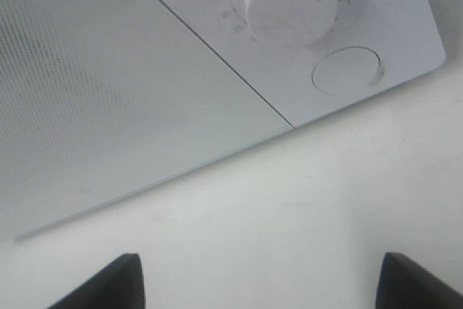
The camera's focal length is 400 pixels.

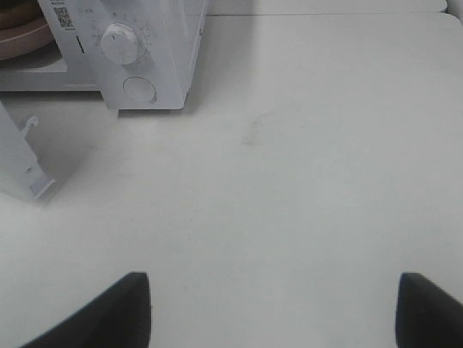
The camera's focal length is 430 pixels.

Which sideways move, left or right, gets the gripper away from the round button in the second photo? right
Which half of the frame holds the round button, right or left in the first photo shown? right
